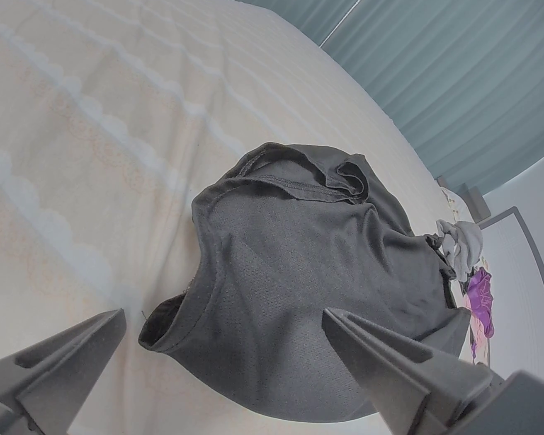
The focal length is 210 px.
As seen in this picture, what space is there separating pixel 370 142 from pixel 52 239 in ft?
1.840

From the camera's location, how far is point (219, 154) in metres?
0.167

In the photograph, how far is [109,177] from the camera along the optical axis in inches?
4.03

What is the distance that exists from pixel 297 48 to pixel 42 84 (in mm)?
719

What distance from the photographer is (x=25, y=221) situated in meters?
0.063

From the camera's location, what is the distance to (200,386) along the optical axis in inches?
3.56

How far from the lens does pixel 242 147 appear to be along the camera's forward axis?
18.9 centimetres

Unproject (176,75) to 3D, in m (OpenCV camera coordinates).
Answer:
(-0.090, -0.144, 0.175)

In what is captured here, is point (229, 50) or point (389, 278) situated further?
point (229, 50)

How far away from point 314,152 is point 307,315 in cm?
17.0

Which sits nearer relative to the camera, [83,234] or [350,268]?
[83,234]

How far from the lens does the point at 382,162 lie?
46.6 cm

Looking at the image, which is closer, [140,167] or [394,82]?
[140,167]

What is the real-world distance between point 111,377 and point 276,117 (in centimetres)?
28.5

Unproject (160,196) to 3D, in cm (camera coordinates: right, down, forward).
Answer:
(-6.8, -1.3, 12.0)

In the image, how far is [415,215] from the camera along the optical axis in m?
0.471

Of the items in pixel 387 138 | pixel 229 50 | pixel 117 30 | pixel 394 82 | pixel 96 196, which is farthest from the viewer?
pixel 394 82

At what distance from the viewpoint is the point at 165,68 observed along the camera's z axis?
0.557ft

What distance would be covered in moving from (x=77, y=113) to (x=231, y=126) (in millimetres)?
132

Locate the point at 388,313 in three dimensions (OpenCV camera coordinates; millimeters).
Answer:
(118, 93, 197)

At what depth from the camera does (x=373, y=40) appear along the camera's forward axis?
107.7 centimetres

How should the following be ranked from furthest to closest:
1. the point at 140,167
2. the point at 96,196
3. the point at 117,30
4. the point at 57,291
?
the point at 117,30
the point at 140,167
the point at 96,196
the point at 57,291
